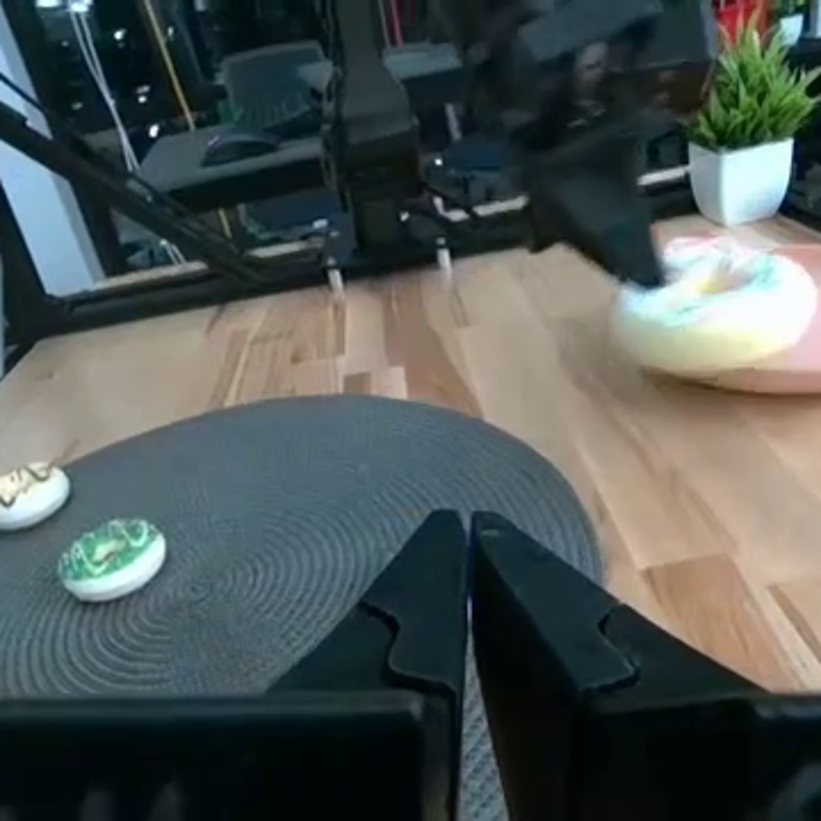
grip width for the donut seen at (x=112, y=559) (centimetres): 5.0
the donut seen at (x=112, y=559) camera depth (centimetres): 36.4
